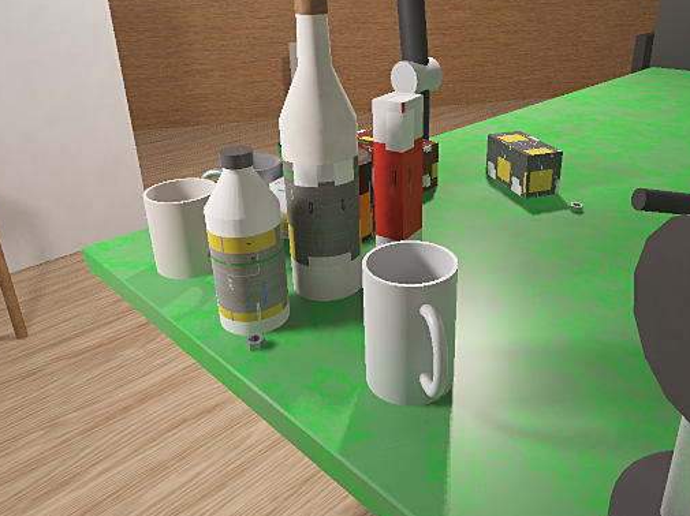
Of the box at x=398, y=167 and the bottle at x=246, y=247, the camera is farther from the box.
Pixel x=168, y=347 is more remote from the camera than pixel x=541, y=387 by 115.8 centimeters.
The distance between the lens and pixel x=526, y=123 is 121.1 centimeters.
Along the viewing axis, pixel x=394, y=235 lies beyond pixel x=403, y=272 by 17.8 centimeters.
The camera's distance to the mug at x=179, y=227 comes out to 64.4 centimeters.
Pixel x=55, y=25 is at a depth of 187.1 centimeters.
